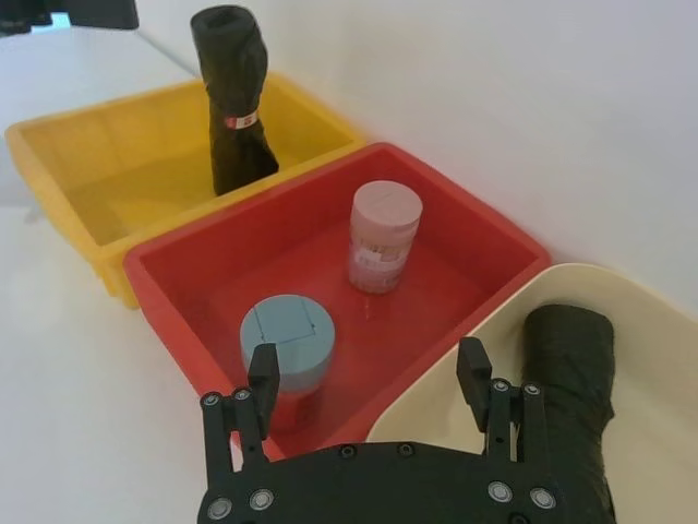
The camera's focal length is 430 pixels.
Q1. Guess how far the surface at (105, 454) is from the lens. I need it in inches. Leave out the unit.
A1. 10.1

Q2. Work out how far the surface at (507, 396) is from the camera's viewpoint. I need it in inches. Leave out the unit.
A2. 5.9

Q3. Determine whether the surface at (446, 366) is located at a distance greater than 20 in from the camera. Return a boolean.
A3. false

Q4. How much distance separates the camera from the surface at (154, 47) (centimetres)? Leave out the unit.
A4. 59.5

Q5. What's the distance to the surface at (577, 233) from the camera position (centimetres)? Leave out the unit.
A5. 31.1

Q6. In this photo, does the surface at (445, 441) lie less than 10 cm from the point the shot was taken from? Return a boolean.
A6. false

